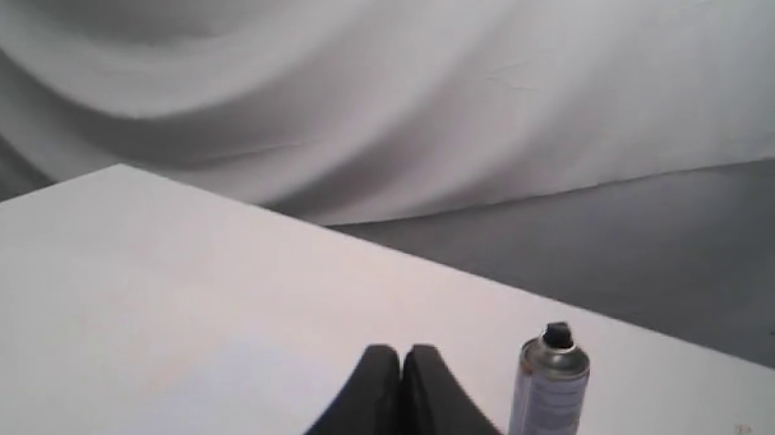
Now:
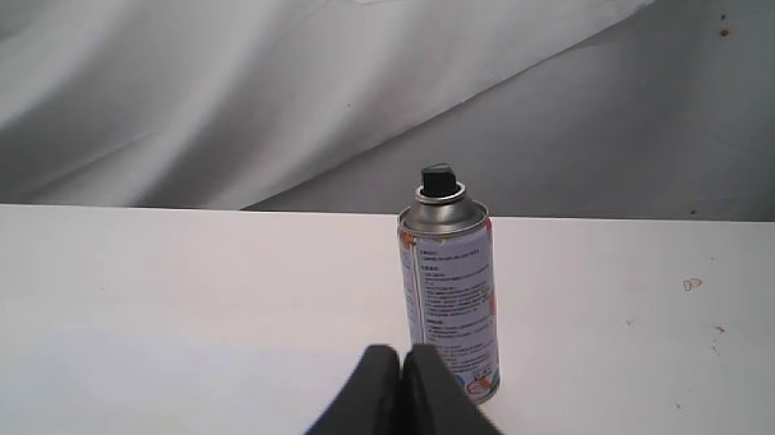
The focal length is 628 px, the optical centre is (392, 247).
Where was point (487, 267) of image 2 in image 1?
[578, 403]
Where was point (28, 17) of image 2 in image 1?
[232, 27]
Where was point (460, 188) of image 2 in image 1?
[572, 344]
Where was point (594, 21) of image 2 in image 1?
[721, 153]
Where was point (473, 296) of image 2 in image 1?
[563, 420]
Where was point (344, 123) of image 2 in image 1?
[475, 178]
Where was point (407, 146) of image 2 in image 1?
[526, 210]
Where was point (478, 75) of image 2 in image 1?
[604, 170]
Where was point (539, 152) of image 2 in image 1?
[643, 246]
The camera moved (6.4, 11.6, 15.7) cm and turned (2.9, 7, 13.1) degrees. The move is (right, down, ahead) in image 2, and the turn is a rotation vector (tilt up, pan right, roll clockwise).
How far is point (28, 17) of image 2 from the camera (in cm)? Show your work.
Same point in image 1: (232, 27)
Lens distortion: small
Corrected for the turn = (232, 27) rotated by (-2.9, -7, -13.1) degrees = (107, 105)
Parallax in y = 105 − 17 = 88 px
Pixels from centre = 105 − 247 = -142 px
Depth = (focal length × move down − pixels from centre × move ahead) / parallax = (628 × 11.6 − (-142) × 15.7) / 88 = (7284.8 − (-2229.4)) / 88 = 9514.2 / 88 = 108.1 cm
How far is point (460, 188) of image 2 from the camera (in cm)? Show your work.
Same point in image 1: (572, 344)
Lens distortion: small
Corrected for the turn = (572, 344) rotated by (-2.9, -7, -13.1) degrees = (513, 339)
Parallax in y = 339 − 188 = 151 px
Pixels from centre = 339 − 247 = 92 px
Depth = (focal length × move down − pixels from centre × move ahead) / parallax = (628 × 11.6 − 92 × 15.7) / 151 = (7284.8 − 1444.4) / 151 = 5840.4 / 151 = 38.7 cm
